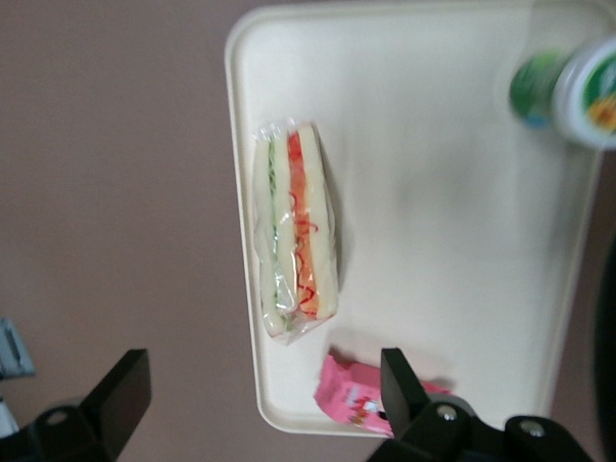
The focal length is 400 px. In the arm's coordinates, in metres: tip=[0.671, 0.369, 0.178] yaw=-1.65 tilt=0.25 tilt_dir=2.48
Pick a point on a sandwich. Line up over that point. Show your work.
Sandwich: at (295, 232)
Going straight down, the gripper lands at: (306, 228)
Error right in the picture ≈ -0.008 m
Error up in the picture ≈ -0.004 m
Picture right, in the arm's axes = (cos(yaw), sin(yaw)) = (cos(-1.65), sin(-1.65)) = (-0.079, -0.997)
Picture up, in the arm's axes = (-sin(yaw), cos(yaw)) = (0.997, -0.079)
Move = error right · picture right + error up · picture up = -0.008 · (-0.079, -0.997) + (-0.004) · (0.997, -0.079) = (-0.003, 0.008) m
New position = tip + move = (0.671, 0.369) + (-0.003, 0.008) = (0.668, 0.377) m
Distance to move = √((-0.003)² + 0.008²) = 0.009 m
Lined up before the move (within 0.02 m)? 0.009 < 0.02, so yes
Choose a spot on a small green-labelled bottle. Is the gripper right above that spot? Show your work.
Small green-labelled bottle: at (575, 89)
Going straight down, the gripper lands at: (306, 228)
Error right in the picture ≈ 0.144 m
Error up in the picture ≈ 0.094 m
Picture right, in the arm's axes = (cos(yaw), sin(yaw)) = (cos(-1.65), sin(-1.65)) = (-0.079, -0.997)
Picture up, in the arm's axes = (-sin(yaw), cos(yaw)) = (0.997, -0.079)
Move = error right · picture right + error up · picture up = 0.144 · (-0.079, -0.997) + 0.094 · (0.997, -0.079) = (0.082, -0.151) m
New position = tip + move = (0.671, 0.369) + (0.082, -0.151) = (0.753, 0.218) m
Distance to move = √(0.082² + (-0.151)²) = 0.172 m
Lined up (within 0.02 m)? 0.172 ≥ 0.02, so no
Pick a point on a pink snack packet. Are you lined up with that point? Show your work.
Pink snack packet: at (354, 399)
Going straight down, the gripper lands at: (306, 228)
Error right in the picture ≈ 0.040 m
Error up in the picture ≈ -0.163 m
Picture right, in the arm's axes = (cos(yaw), sin(yaw)) = (cos(-1.65), sin(-1.65)) = (-0.079, -0.997)
Picture up, in the arm's axes = (-sin(yaw), cos(yaw)) = (0.997, -0.079)
Move = error right · picture right + error up · picture up = 0.040 · (-0.079, -0.997) + (-0.163) · (0.997, -0.079) = (-0.166, -0.027) m
New position = tip + move = (0.671, 0.369) + (-0.166, -0.027) = (0.505, 0.342) m
Distance to move = √((-0.166)² + (-0.027)²) = 0.168 m
Lined up (within 0.02 m)? 0.168 ≥ 0.02, so no
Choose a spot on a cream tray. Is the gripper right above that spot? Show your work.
Cream tray: at (423, 176)
Going straight down, the gripper lands at: (306, 228)
Error right in the picture ≈ 0.086 m
Error up in the picture ≈ 0.029 m
Picture right, in the arm's axes = (cos(yaw), sin(yaw)) = (cos(-1.65), sin(-1.65)) = (-0.079, -0.997)
Picture up, in the arm's axes = (-sin(yaw), cos(yaw)) = (0.997, -0.079)
Move = error right · picture right + error up · picture up = 0.086 · (-0.079, -0.997) + 0.029 · (0.997, -0.079) = (0.022, -0.088) m
New position = tip + move = (0.671, 0.369) + (0.022, -0.088) = (0.693, 0.281) m
Distance to move = √(0.022² + (-0.088)²) = 0.091 m
Lined up (within 0.02 m)? 0.091 ≥ 0.02, so no
